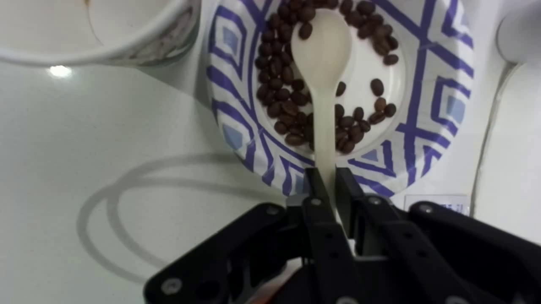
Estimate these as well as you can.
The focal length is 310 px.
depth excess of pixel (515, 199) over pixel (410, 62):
3.7 centimetres
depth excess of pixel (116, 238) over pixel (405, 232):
9.9 centimetres
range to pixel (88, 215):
19.5 centimetres
